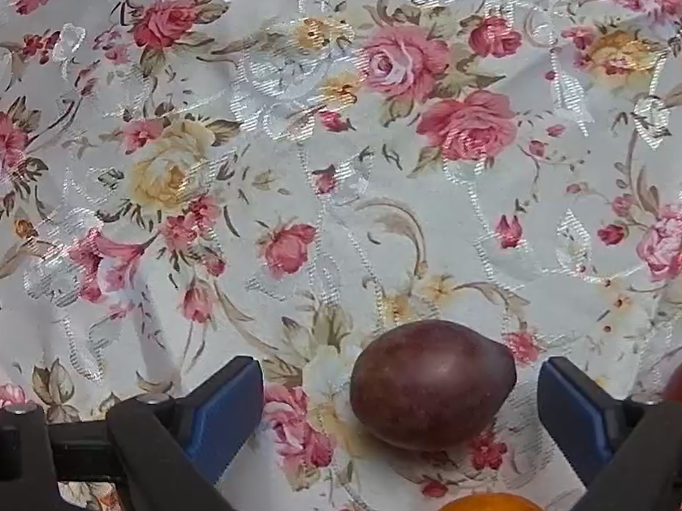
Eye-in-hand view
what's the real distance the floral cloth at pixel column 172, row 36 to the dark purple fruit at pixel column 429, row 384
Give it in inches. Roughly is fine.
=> 5
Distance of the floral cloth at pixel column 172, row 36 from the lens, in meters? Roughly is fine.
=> 0.18
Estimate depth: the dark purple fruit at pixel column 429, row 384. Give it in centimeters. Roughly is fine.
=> 14
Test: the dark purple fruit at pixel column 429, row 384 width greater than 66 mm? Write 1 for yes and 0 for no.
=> 0
